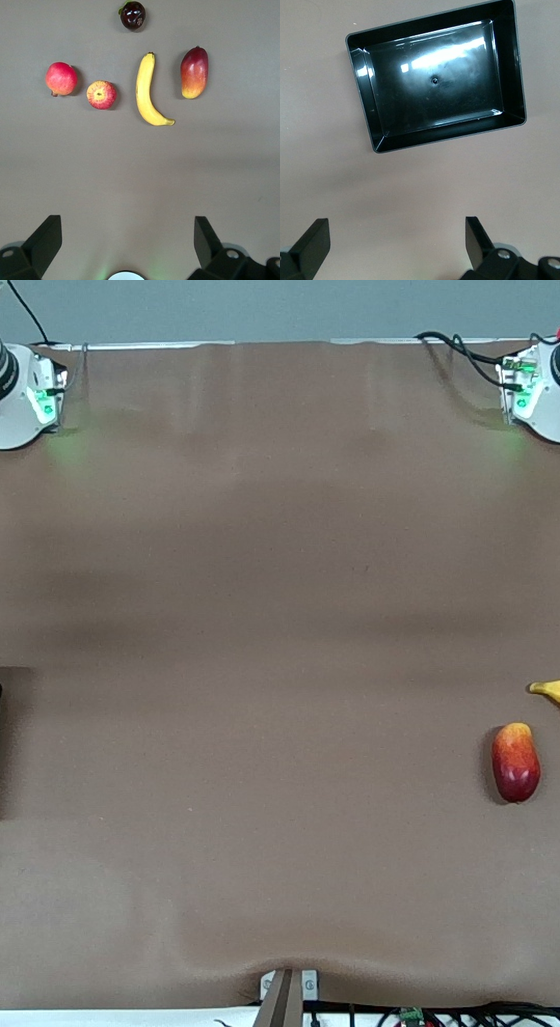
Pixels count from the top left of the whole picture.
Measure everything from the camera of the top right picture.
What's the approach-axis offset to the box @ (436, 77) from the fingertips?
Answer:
~40.1cm
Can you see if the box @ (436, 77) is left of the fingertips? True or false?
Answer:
False
